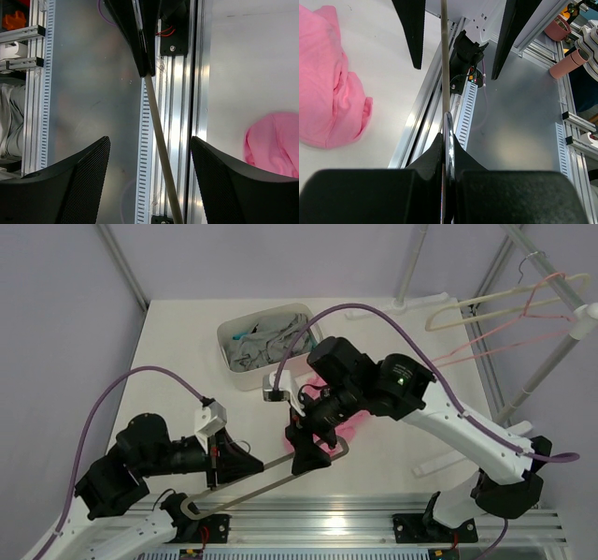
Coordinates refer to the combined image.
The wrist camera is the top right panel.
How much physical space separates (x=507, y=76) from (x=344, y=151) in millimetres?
595

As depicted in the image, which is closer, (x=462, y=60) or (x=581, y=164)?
(x=462, y=60)

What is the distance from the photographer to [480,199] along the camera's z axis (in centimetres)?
3.0

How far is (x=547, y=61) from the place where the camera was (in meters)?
0.869

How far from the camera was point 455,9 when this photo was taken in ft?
2.472

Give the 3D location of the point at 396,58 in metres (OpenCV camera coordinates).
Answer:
(-0.158, -0.167, 0.544)

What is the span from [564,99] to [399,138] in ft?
2.328

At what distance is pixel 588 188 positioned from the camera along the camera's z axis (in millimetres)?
592

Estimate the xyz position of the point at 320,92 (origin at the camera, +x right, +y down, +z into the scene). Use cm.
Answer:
(-26.5, -4.4, 37.1)

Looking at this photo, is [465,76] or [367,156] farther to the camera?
[465,76]

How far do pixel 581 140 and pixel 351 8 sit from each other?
0.904 meters

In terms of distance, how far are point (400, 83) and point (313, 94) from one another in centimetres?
20.5

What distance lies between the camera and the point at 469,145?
49.9 cm

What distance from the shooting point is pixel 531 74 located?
0.768 metres

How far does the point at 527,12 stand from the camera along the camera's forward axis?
0.115 m

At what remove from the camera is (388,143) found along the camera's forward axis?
1.385ft

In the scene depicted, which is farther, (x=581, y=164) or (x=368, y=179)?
(x=581, y=164)
